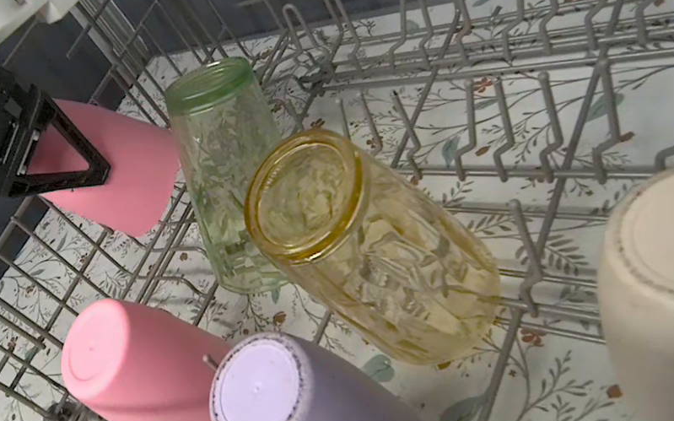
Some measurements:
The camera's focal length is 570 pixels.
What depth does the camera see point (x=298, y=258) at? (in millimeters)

Around 256 millimeters

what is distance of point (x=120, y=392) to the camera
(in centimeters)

Around 30.3 centimeters

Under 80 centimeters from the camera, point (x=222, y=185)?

Yep

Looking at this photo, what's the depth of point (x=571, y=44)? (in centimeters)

Around 50.0 centimeters

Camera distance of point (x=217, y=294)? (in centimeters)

Around 50.2 centimeters

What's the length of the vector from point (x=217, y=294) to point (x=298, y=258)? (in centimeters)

Around 26.7 centimeters

